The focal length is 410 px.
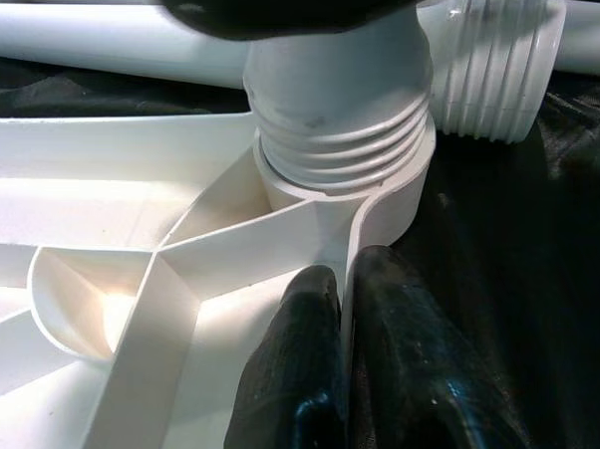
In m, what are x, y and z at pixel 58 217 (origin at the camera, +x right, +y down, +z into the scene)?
(-0.112, -0.003, 0.186)

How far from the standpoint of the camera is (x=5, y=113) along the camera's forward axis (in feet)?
0.696

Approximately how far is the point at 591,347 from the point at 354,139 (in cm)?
9.1

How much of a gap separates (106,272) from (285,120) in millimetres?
83

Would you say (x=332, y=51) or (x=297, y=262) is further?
(x=297, y=262)

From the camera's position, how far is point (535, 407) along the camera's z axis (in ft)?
0.346

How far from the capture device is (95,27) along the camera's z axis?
0.189 m

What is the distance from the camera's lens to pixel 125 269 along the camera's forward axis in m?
0.130

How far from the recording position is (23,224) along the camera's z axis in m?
0.188

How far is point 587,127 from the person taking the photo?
155 mm

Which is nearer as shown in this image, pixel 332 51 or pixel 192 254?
pixel 332 51

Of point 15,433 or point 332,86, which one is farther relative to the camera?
point 15,433

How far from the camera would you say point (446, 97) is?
13.4cm

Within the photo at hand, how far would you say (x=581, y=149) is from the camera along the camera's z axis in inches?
5.95

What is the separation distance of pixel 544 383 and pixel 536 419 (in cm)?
1.0

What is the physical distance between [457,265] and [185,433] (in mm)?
98

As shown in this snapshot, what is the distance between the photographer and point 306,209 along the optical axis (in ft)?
0.365

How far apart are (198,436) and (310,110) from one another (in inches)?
3.70

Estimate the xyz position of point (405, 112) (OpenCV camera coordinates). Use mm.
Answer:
(24, -26, 92)

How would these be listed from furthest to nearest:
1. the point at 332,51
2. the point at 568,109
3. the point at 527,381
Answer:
1. the point at 568,109
2. the point at 527,381
3. the point at 332,51

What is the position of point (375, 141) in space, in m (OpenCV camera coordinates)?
(0.018, -0.020, 0.096)

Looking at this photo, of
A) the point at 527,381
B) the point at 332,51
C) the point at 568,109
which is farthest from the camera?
the point at 568,109
